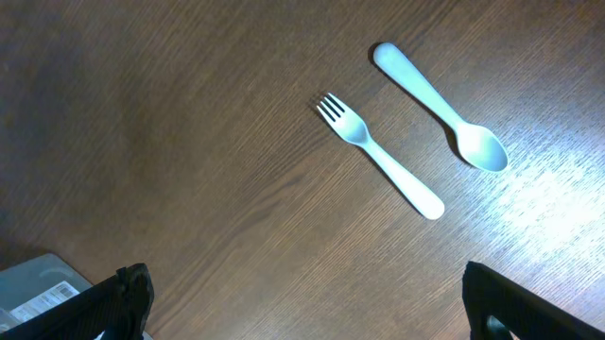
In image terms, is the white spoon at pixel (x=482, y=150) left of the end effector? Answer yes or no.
no
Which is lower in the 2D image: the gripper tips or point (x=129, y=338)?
point (x=129, y=338)
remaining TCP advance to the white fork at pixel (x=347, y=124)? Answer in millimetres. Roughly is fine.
212
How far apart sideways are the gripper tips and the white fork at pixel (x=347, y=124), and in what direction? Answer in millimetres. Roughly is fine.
44 to the right
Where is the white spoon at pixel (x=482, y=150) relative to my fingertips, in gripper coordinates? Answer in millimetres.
169 to the right, then 31 down, then 194 forward
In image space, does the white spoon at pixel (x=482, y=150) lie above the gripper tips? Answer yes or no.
yes
